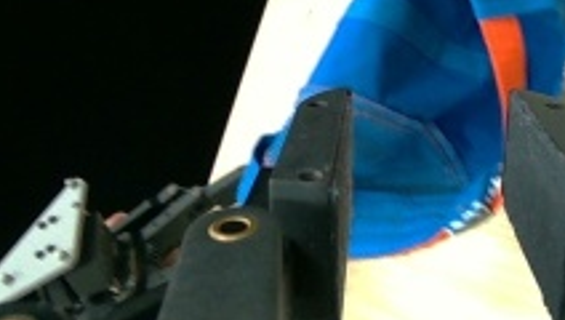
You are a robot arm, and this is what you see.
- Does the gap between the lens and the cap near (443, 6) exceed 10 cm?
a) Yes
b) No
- a
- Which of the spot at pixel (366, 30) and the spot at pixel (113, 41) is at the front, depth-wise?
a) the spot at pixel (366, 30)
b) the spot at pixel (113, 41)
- a
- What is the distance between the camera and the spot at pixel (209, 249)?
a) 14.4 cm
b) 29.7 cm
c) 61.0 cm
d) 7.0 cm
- d
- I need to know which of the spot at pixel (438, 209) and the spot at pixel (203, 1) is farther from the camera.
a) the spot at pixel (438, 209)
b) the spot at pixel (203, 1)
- b
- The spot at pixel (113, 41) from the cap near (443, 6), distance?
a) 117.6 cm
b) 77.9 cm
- a
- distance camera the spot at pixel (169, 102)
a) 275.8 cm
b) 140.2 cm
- b
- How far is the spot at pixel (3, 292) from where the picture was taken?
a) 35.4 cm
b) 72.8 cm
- a
